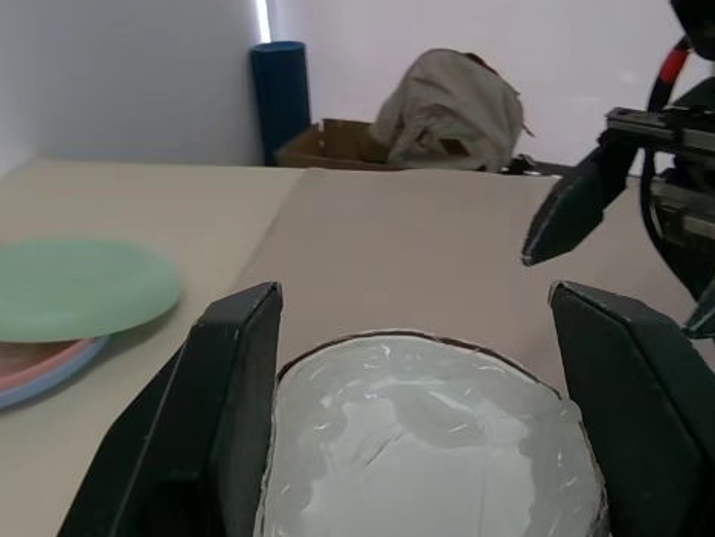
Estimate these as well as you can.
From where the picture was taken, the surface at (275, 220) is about 25.9 in away.
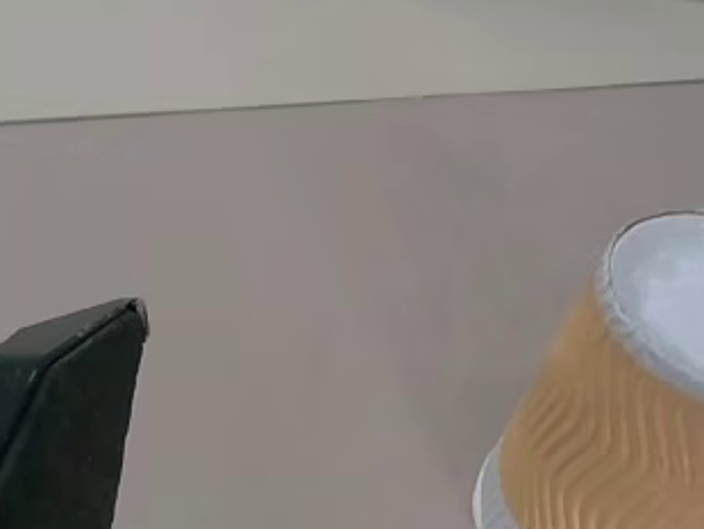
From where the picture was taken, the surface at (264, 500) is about 8.4 in away.
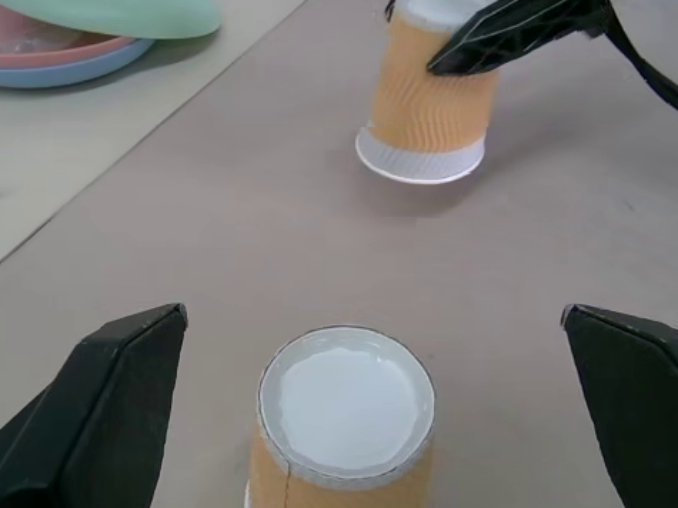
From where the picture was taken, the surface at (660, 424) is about 2.9 in away.
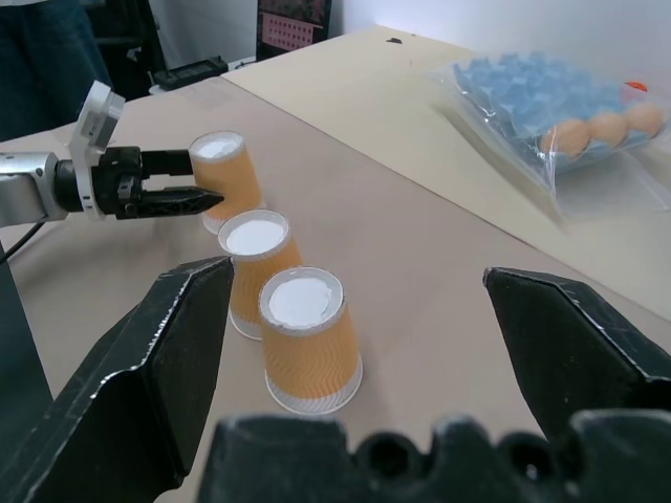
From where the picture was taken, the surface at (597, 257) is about 14.4 in away.
